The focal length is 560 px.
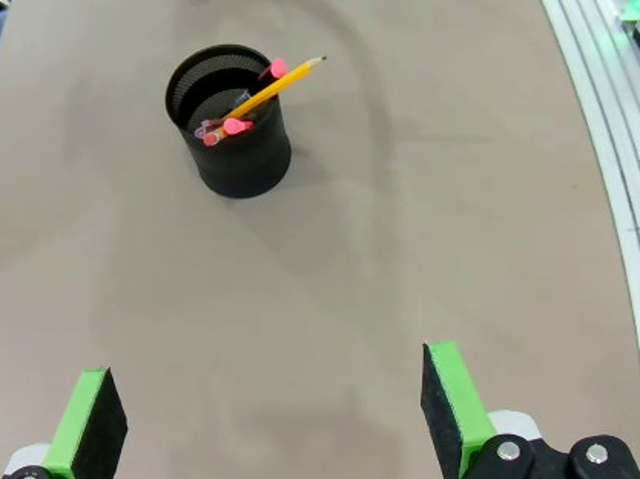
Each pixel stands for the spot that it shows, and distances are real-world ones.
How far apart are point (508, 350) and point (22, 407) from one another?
0.394 metres

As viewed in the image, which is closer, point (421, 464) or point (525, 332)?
point (421, 464)

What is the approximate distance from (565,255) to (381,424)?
7.94 inches

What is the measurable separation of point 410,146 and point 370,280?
12.2cm

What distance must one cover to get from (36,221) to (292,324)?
25.1 centimetres

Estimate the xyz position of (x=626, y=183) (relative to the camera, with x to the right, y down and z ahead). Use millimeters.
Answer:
(367, -62, 594)

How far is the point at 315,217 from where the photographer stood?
0.451 meters

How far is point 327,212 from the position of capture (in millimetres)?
452

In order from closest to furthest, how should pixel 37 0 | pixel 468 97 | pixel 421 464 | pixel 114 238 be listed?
pixel 421 464
pixel 114 238
pixel 468 97
pixel 37 0

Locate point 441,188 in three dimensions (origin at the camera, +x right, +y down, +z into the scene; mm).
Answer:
(101, -42, 456)

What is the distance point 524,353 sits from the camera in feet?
1.336

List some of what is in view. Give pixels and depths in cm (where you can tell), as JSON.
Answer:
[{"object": "yellow pencil", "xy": [278, 85], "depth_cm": 35.5}, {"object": "black mesh pen holder", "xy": [229, 126]}]

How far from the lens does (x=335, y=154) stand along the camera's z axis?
0.469m

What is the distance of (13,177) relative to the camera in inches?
18.71

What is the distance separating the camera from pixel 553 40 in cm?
50.4

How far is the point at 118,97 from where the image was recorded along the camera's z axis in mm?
499

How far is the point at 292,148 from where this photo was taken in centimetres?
47.2

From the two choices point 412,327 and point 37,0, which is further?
point 37,0
